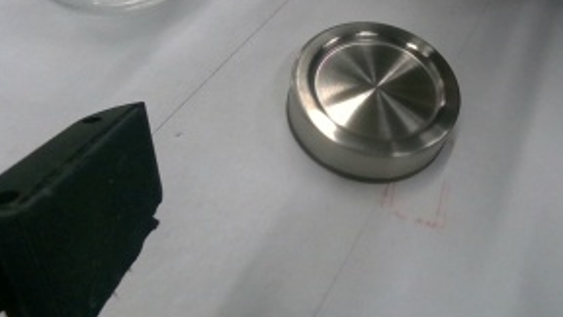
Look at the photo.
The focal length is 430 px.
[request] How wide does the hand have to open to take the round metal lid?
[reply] 67mm
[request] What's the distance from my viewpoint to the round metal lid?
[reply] 175mm
